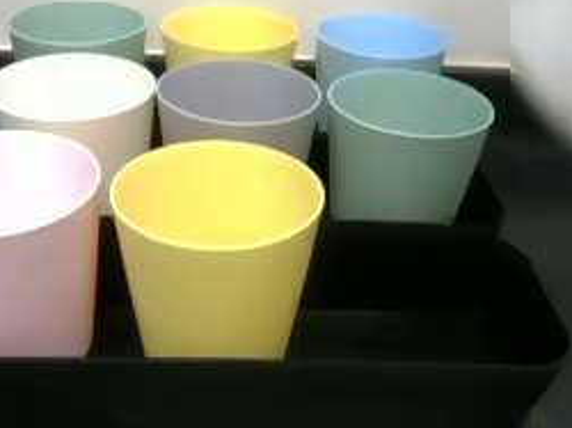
How broad is the yellow cup at x=216, y=200?
[A] 12.2 cm [B] 3.4 cm [C] 6.4 cm [D] 23.2 cm
Answer: [C]
